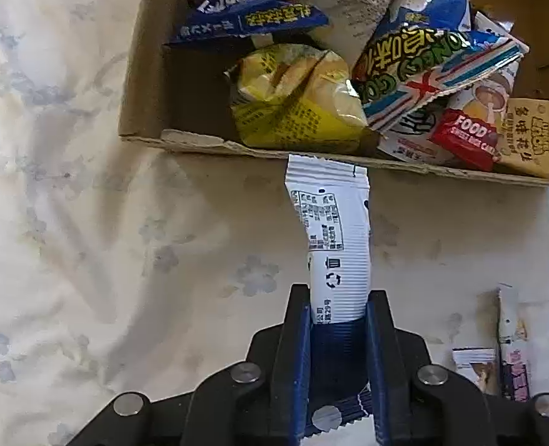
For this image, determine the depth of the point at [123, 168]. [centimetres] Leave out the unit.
21.3

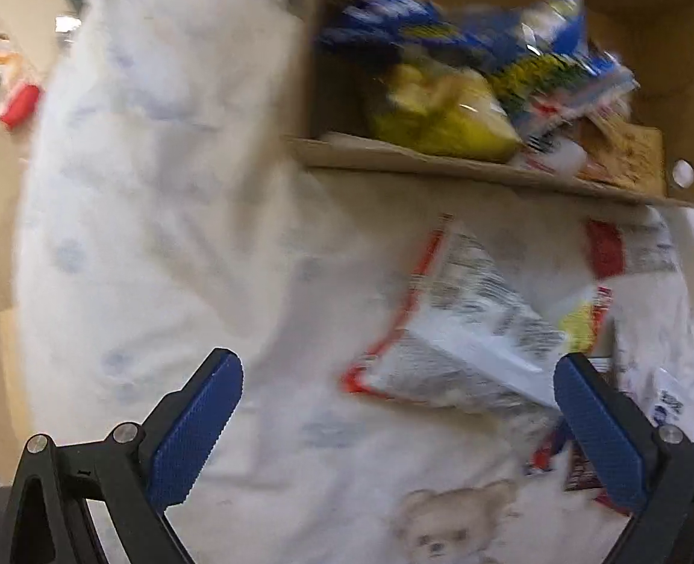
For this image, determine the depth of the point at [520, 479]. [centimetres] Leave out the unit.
17.7

